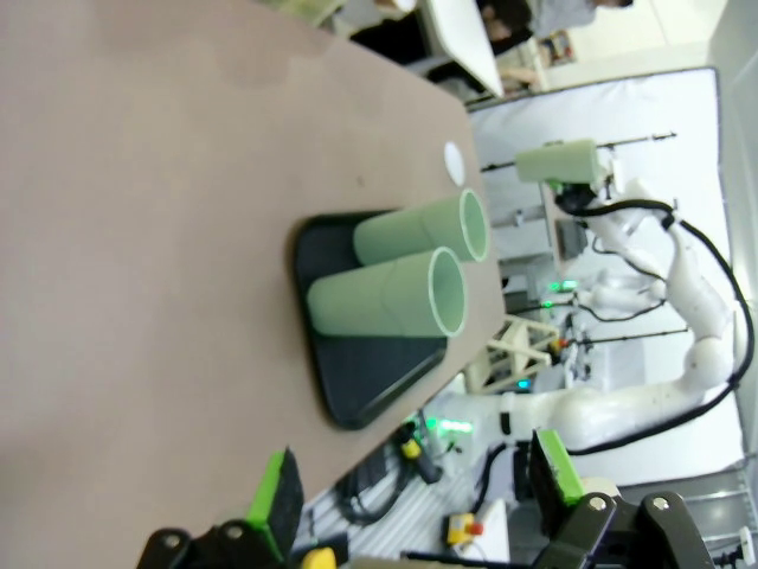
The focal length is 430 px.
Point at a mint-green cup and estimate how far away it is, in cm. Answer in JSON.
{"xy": [406, 296], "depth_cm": 39.4}
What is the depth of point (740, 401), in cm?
259.5
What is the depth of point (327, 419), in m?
0.484
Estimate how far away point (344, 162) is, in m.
0.568
